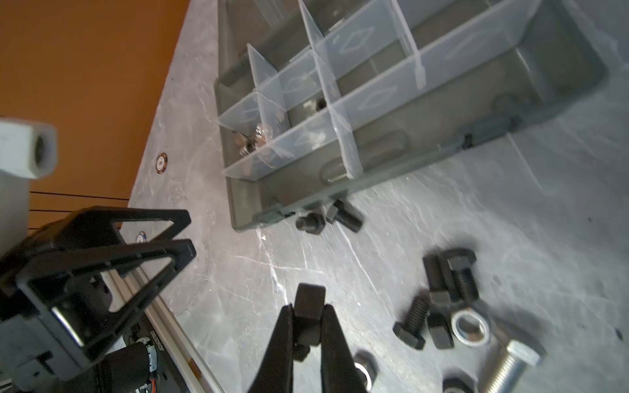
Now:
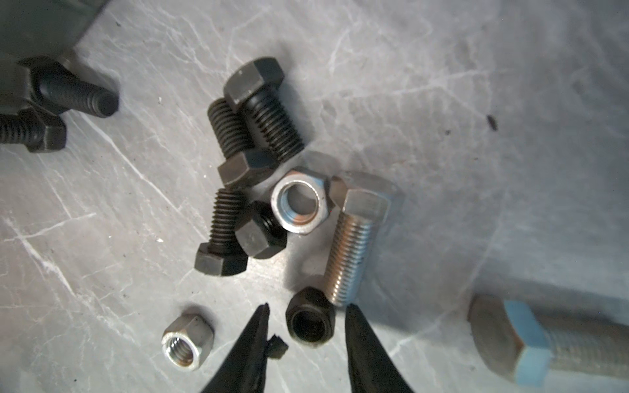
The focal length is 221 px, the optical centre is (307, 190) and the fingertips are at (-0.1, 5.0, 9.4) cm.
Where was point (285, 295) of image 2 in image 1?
[438, 375]
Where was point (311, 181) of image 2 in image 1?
[481, 319]
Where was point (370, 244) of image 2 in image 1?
[518, 374]
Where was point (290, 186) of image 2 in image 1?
[465, 315]
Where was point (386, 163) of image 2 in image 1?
[533, 326]
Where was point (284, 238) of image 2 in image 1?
[453, 342]
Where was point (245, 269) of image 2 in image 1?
[422, 349]
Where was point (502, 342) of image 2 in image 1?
out of view
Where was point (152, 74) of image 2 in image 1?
[386, 221]
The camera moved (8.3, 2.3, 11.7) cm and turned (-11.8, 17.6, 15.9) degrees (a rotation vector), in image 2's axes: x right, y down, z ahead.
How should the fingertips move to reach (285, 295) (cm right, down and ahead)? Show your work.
Same point in image 1: (438, 375)
Lens distortion: small
With the camera's turn undone = (438, 375) rotated by (11.8, -17.6, -15.9) degrees = (378, 268)
Parallax in x = 378 - 285 = 93 px
Pixels from centre = 378 - 307 = 71 px
Depth = (focal length * move right - pixels from centre * move ahead) / parallax = (221 * 8.3 - 71 * 11.7) / 93 = (1834.3 - 830.7) / 93 = 1003.6 / 93 = 10.8 cm
Right of the camera ≈ -1.1 cm
Down from the camera ≈ 4.8 cm
From the fingertips = (right, down, depth) - fingertips = (-1.1, 4.8, 10.8) - (-0.1, 5.0, 9.4) = (-1.0, -0.2, 1.4) cm
Would closing now pinch that exact spot? maybe
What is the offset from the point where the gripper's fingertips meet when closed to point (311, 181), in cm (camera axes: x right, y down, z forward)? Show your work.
Same point in image 1: (481, 319)
Lens distortion: small
With the camera's turn undone = (481, 319) rotated by (11.8, -17.6, -15.9) degrees = (399, 217)
Parallax in x = 399 - 311 = 88 px
Pixels from centre = 399 - 307 = 92 px
Depth = (focal length * move right - pixels from centre * move ahead) / parallax = (221 * 8.3 - 92 * 11.7) / 88 = (1834.3 - 1076.4) / 88 = 757.9 / 88 = 8.6 cm
Right of the camera = (x - centre x) * depth / focal length = (311 - 307) * 8.6 / 221 = 0.2 cm
Down from the camera = (y - centre y) * depth / focal length = (181 - 190) * 8.6 / 221 = -0.4 cm
From the fingertips = (right, down, depth) - fingertips = (0.2, -0.4, 8.6) - (-0.1, 5.0, 9.4) = (0.3, -5.4, -0.8) cm
Would closing now pinch that exact spot? no
